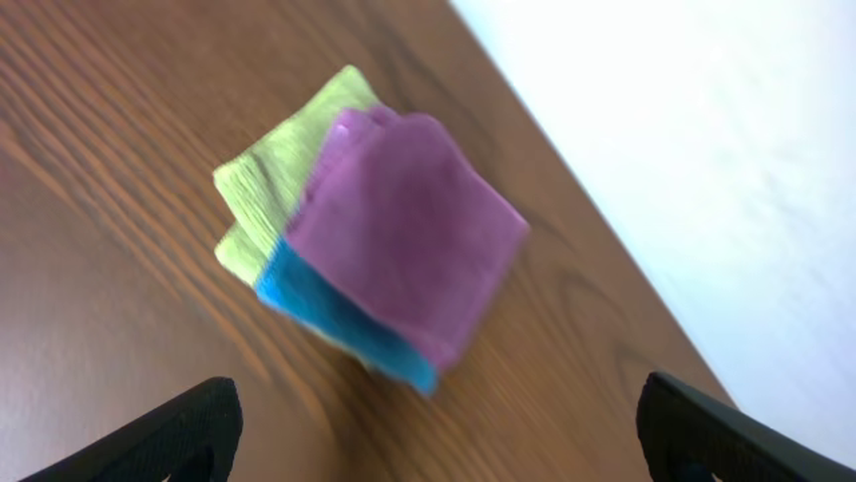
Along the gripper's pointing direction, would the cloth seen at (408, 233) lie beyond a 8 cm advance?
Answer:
yes
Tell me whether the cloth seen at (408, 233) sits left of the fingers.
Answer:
yes
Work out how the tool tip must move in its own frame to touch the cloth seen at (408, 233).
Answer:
left: 1.4 cm, down: 4.0 cm, forward: 16.9 cm
